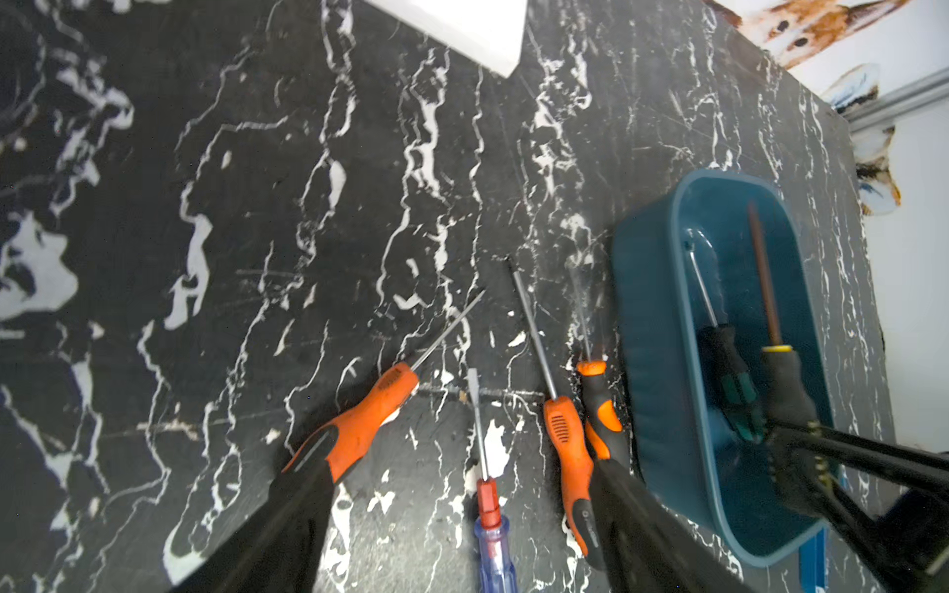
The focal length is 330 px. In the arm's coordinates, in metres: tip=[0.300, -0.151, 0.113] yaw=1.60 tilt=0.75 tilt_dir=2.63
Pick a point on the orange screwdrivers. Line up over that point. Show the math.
Orange screwdrivers: at (359, 426)
Spot straight below the gripper: (391, 418)
Gap right in the picture ≈ -0.017 m
Gap up in the picture ≈ -0.002 m
Picture right, in the arm's axes = (cos(yaw), sin(yaw)) = (cos(1.60), sin(1.60)) = (-0.029, 1.000)
Picture up, in the arm's axes = (-sin(yaw), cos(yaw)) = (-1.000, -0.029)
Move = gap right × picture right + gap up × picture up = -0.017 × (-0.029, 1.000) + (-0.002) × (-1.000, -0.029) = (0.002, -0.017) m
New position = tip + move = (0.300, -0.151) + (0.002, -0.017) = (0.302, -0.168) m
Length of the move = √(0.002² + (-0.017)²) = 0.017 m
Lined up already (within 0.02 m)? 0.017 < 0.02, so yes
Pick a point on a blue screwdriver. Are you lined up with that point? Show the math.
Blue screwdriver: at (496, 544)
Spot straight below the gripper: (391, 418)
Gap right in the picture ≈ 0.061 m
Gap up in the picture ≈ -0.069 m
Picture right, in the arm's axes = (cos(yaw), sin(yaw)) = (cos(1.60), sin(1.60)) = (-0.029, 1.000)
Picture up, in the arm's axes = (-sin(yaw), cos(yaw)) = (-1.000, -0.029)
Move = gap right × picture right + gap up × picture up = 0.061 × (-0.029, 1.000) + (-0.069) × (-1.000, -0.029) = (0.067, 0.063) m
New position = tip + move = (0.300, -0.151) + (0.067, 0.063) = (0.367, -0.088) m
Length of the move = √(0.067² + 0.063²) = 0.092 m
Lined up (within 0.02 m)? 0.092 ≥ 0.02, so no
